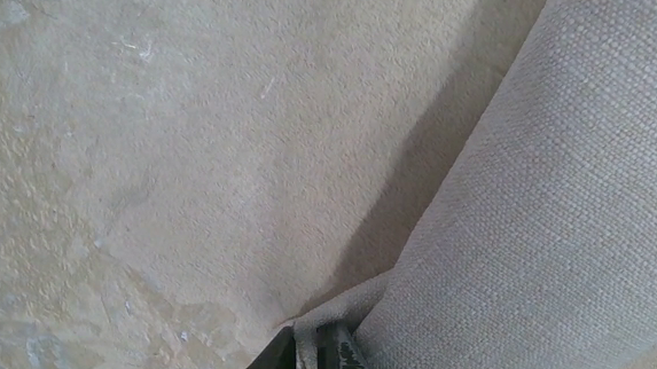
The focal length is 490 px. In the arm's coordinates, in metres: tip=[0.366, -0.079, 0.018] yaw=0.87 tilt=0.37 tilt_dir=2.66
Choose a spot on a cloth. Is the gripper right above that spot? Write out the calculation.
Cloth: at (625, 201)
Where the gripper would land: (316, 327)
Offset right in the picture ~ 0.066 m
Offset up in the picture ~ 0.055 m
Picture right, in the arm's axes = (cos(yaw), sin(yaw)) = (cos(0.87), sin(0.87)) = (0.645, 0.764)
Picture up, in the arm's axes = (-sin(yaw), cos(yaw)) = (-0.764, 0.645)
Move = offset right * picture right + offset up * picture up = 0.066 * (0.645, 0.764) + 0.055 * (-0.764, 0.645) = (0.001, 0.086) m
Goal = tip + move = (0.366, -0.079) + (0.001, 0.086) = (0.367, 0.007) m
Distance to move = sqrt(0.001**2 + 0.086**2) = 0.086 m
Lined up (within 0.02 m)? 0.086 >= 0.02, so no
